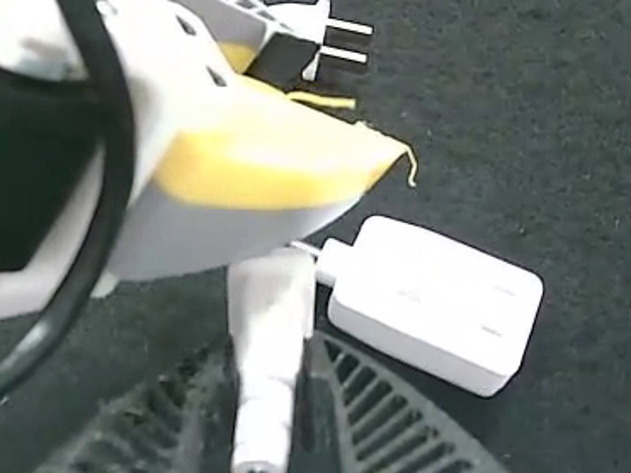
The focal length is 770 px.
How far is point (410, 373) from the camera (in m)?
0.201
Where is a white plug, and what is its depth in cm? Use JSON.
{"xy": [451, 310], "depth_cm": 19.0}
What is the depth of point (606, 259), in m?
0.229
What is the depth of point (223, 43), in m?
0.150
